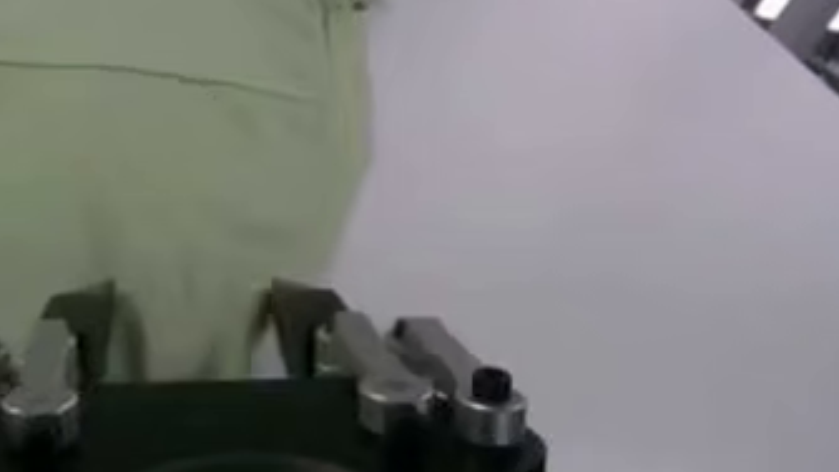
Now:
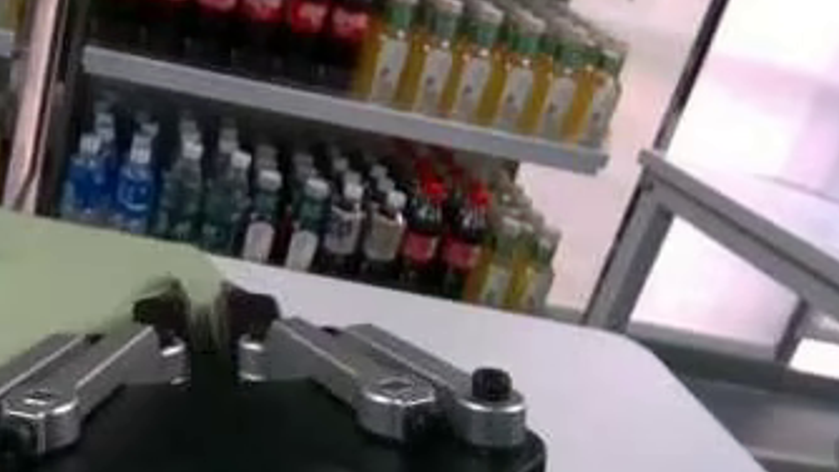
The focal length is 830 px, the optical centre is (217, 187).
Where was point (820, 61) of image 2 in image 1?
out of view
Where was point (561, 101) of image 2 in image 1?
out of view
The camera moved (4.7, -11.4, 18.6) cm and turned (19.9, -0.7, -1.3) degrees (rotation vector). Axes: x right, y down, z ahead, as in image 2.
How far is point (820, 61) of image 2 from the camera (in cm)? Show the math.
In image 1: out of view, so can't triangulate
Depth ≈ 204.4 cm
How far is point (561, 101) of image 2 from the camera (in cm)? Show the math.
In image 1: out of view, so can't triangulate
Depth ≈ 137.5 cm
